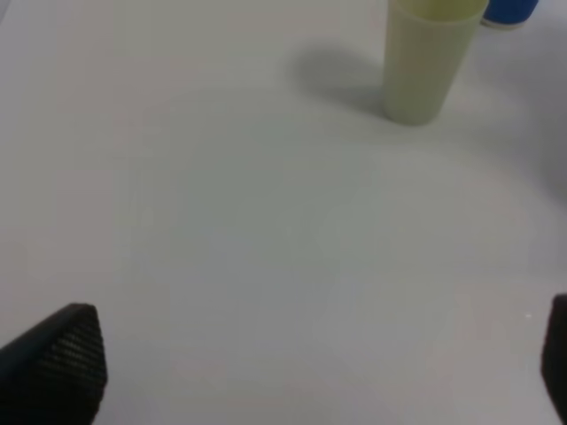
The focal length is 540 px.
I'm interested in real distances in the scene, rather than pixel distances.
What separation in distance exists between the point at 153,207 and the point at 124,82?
14.8cm

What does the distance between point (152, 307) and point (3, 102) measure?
25.5cm

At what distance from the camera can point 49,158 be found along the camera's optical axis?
433 millimetres

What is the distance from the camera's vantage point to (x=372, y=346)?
337 mm

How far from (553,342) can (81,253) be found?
0.330 meters

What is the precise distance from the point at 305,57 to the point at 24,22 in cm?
28.5

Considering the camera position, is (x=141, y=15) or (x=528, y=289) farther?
(x=141, y=15)

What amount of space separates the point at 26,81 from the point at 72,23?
0.091m

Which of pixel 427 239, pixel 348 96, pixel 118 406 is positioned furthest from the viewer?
pixel 348 96

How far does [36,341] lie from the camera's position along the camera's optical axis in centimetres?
10.5

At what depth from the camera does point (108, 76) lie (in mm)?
492

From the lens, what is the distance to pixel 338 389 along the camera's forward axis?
0.320 metres

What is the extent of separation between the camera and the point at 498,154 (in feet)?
1.438

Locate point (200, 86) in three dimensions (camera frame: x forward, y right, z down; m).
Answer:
(0.485, -0.079, -0.117)

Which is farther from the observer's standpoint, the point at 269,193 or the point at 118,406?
the point at 269,193

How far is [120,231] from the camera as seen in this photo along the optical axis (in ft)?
1.278

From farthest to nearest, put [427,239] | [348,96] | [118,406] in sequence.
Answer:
[348,96] > [427,239] > [118,406]

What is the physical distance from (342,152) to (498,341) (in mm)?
186

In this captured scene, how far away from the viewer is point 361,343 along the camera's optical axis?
0.339 meters

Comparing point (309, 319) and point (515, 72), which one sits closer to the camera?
point (309, 319)

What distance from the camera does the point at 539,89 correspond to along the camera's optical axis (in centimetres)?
48.4

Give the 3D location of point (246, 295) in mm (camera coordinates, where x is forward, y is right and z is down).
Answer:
(358, -28, 53)

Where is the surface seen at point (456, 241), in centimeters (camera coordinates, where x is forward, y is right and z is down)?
(38.8, 12.1, 1.8)
